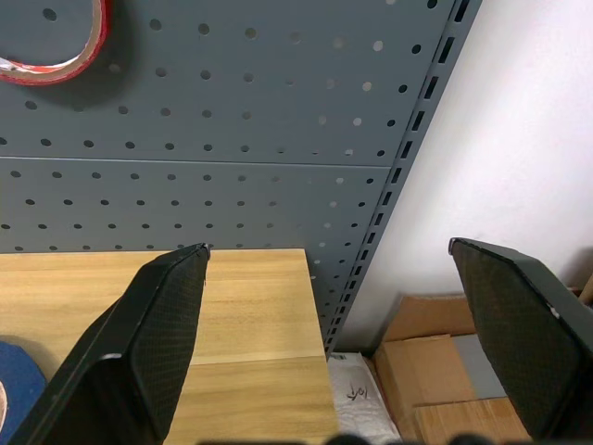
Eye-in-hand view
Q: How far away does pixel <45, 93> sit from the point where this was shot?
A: Pixel <45, 93> sits about 0.212 meters away.
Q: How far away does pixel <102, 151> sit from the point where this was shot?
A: Pixel <102, 151> sits about 0.247 meters away.
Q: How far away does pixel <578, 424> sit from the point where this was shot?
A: Pixel <578, 424> sits about 0.062 meters away.
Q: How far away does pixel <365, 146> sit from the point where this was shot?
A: Pixel <365, 146> sits about 0.279 meters away.
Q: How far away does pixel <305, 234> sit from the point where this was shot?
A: Pixel <305, 234> sits about 0.346 meters away.
